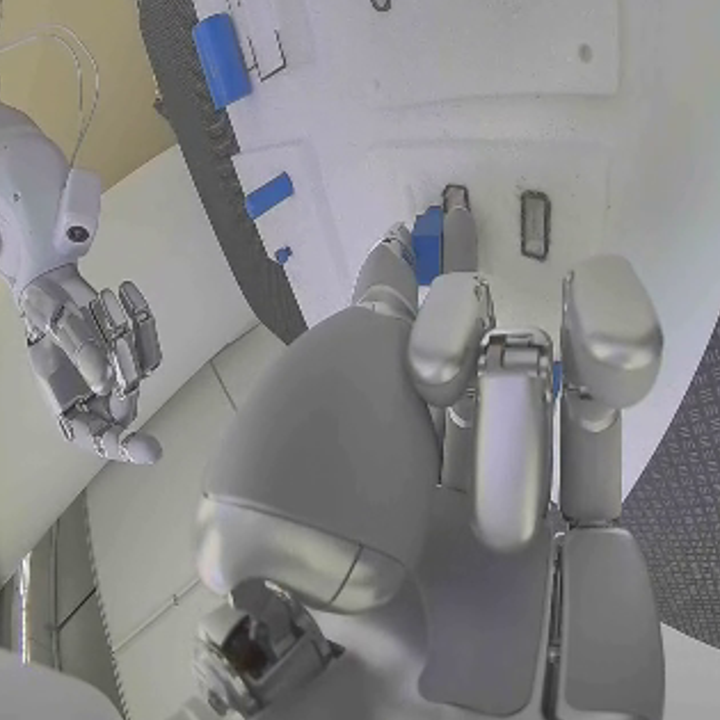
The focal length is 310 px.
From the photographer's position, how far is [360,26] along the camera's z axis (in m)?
0.105

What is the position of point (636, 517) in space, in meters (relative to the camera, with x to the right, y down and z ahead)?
(0.177, 0.091, 0.147)

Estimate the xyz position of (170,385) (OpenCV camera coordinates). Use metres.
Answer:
(-0.859, 0.112, 1.285)

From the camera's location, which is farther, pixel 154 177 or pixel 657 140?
pixel 154 177

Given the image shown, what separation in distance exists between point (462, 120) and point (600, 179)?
0.055 meters

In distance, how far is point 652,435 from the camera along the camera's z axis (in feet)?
0.359

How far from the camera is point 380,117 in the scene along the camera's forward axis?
130 mm

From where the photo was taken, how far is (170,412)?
4.771 feet

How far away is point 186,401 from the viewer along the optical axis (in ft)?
4.882

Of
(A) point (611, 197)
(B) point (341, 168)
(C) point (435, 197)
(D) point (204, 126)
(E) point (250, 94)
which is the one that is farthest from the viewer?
(D) point (204, 126)

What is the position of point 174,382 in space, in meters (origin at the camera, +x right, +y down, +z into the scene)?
(-0.844, 0.103, 1.300)

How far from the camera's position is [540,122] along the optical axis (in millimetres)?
80

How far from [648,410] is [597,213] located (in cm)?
8.3

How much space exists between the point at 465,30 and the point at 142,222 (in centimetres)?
140.1

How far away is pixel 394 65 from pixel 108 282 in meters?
1.363

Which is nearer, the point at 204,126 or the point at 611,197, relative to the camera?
the point at 611,197

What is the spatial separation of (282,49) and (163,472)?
4.930 ft

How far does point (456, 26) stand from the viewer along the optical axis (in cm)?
7.8

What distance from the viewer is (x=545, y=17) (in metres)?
0.057

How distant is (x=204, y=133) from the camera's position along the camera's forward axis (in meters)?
0.355

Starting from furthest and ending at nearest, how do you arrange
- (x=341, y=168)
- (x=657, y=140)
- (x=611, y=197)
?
(x=341, y=168)
(x=611, y=197)
(x=657, y=140)

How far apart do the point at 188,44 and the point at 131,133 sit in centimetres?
250.1

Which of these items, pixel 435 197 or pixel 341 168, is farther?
pixel 341 168
